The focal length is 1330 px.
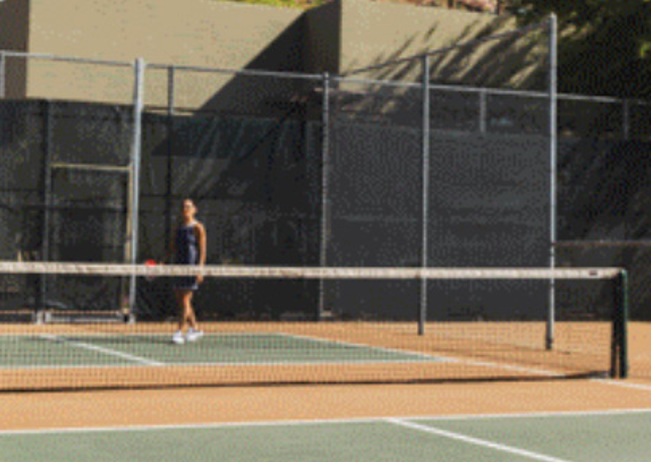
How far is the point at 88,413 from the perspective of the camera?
9.34 metres

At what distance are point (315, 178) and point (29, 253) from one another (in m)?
3.97

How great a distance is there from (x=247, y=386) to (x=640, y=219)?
10718 millimetres

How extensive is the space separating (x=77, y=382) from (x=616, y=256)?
36.0 ft

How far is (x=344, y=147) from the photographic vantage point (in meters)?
17.2

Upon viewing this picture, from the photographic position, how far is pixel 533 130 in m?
19.1

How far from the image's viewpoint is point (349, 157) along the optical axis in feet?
56.6

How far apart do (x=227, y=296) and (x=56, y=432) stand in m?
9.11

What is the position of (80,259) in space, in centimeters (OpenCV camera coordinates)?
(-305, 35, 1657)

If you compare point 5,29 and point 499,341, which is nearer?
point 499,341

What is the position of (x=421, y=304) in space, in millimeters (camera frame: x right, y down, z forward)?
(1132, 863, 15942)

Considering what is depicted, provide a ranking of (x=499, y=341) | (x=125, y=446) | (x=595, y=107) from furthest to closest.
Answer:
1. (x=595, y=107)
2. (x=499, y=341)
3. (x=125, y=446)

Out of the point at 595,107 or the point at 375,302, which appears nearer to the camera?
the point at 375,302

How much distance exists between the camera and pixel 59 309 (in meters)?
16.2

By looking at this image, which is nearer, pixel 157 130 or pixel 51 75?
pixel 157 130

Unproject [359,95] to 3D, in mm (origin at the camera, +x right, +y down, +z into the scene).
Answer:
(456, -1854, 18110)

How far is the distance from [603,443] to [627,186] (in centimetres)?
1241

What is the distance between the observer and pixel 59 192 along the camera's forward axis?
1646 centimetres

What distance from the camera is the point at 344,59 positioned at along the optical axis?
84.8 ft

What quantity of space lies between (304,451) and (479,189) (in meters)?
9.51

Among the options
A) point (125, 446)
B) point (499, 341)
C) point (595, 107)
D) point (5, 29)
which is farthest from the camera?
point (5, 29)

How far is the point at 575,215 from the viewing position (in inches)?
779

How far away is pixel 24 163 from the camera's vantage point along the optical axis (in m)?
16.4
